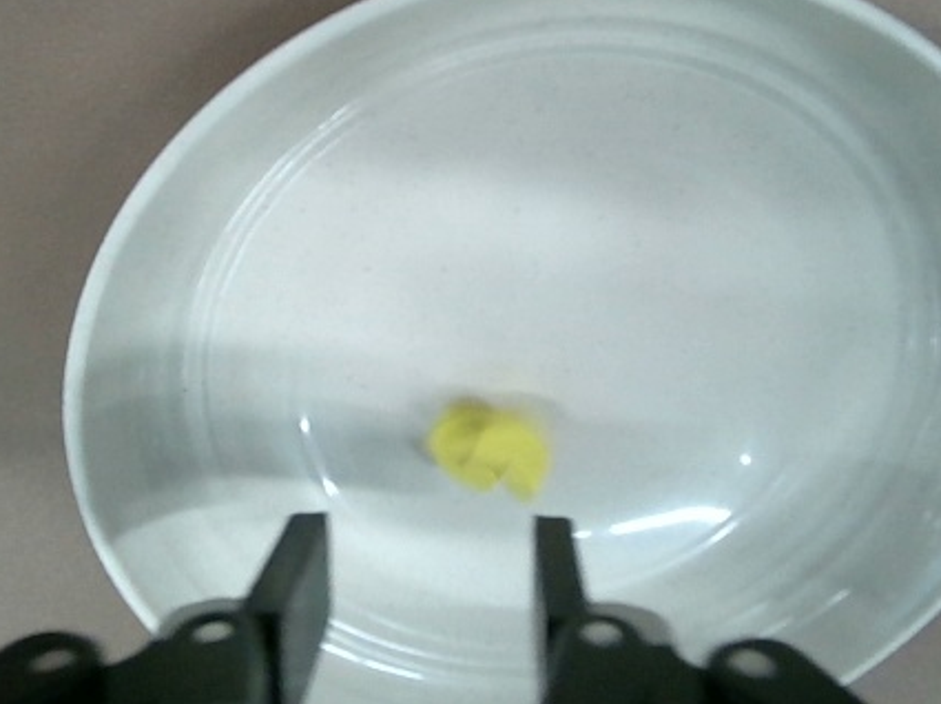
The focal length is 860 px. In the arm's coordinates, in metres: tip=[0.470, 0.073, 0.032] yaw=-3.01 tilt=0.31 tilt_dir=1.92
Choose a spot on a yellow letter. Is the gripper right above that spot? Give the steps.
Yellow letter: at (492, 446)
Going straight down, the gripper lands at: (430, 465)
Gap right in the picture: about 0.013 m
Gap up in the picture: about 0.008 m
Picture right, in the arm's axes = (cos(yaw), sin(yaw)) = (cos(-3.01), sin(-3.01)) = (-0.991, -0.131)
Picture up, in the arm's axes = (-sin(yaw), cos(yaw)) = (0.131, -0.991)
Move = gap right * picture right + gap up * picture up = 0.013 * (-0.991, -0.131) + 0.008 * (0.131, -0.991) = (-0.012, -0.010) m
New position = tip + move = (0.470, 0.073) + (-0.012, -0.010) = (0.458, 0.063) m
Distance to move = sqrt((-0.012)^2 + (-0.010)^2) = 0.016 m
Lined up (within 0.02 m)? 0.016 < 0.02, so yes
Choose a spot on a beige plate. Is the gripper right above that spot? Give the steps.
Beige plate: at (842, 162)
Going straight down, the gripper lands at: (430, 465)
Gap right in the picture: about 0.082 m
Gap up in the picture: about 0.069 m
Picture right, in the arm's axes = (cos(yaw), sin(yaw)) = (cos(-3.01), sin(-3.01)) = (-0.991, -0.131)
Picture up, in the arm's axes = (-sin(yaw), cos(yaw)) = (0.131, -0.991)
Move = gap right * picture right + gap up * picture up = 0.082 * (-0.991, -0.131) + 0.069 * (0.131, -0.991) = (-0.072, -0.079) m
New position = tip + move = (0.470, 0.073) + (-0.072, -0.079) = (0.398, -0.006) m
Distance to move = sqrt((-0.072)^2 + (-0.079)^2) = 0.107 m
Lined up (within 0.02 m)? 0.107 >= 0.02, so no
